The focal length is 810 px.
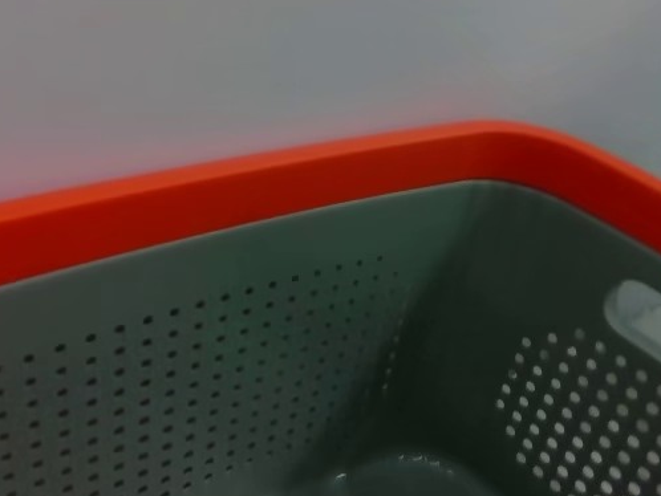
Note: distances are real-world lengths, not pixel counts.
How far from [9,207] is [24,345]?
0.048 meters

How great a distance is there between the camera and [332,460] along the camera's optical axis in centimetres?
41.0

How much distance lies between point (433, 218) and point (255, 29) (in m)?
0.122

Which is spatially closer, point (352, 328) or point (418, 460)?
point (352, 328)

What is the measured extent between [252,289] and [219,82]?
8.2cm

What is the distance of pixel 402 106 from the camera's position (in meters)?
0.323

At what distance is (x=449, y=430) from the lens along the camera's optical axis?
0.413 meters

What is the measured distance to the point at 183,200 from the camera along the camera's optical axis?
270 millimetres

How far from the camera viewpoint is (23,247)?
245 millimetres

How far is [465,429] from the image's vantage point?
408 millimetres

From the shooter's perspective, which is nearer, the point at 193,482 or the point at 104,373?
the point at 104,373

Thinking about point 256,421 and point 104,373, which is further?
point 256,421

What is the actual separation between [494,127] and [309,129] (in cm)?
8.5

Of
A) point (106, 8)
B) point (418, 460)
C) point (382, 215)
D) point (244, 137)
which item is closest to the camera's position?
point (106, 8)

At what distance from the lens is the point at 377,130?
1.061ft

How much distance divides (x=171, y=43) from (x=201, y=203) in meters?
0.054

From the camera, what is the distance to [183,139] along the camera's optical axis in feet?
0.893

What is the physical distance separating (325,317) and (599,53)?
0.176 m

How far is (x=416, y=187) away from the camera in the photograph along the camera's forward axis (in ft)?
1.087

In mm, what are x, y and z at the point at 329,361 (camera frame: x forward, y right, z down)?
(362, 0, 51)

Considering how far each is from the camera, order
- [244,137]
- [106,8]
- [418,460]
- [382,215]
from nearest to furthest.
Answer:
[106,8] < [244,137] < [382,215] < [418,460]

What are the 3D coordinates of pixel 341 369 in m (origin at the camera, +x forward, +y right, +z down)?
(0.370, 0.005, 0.056)

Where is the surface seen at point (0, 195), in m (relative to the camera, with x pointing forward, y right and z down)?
(0.245, -0.098, -0.016)
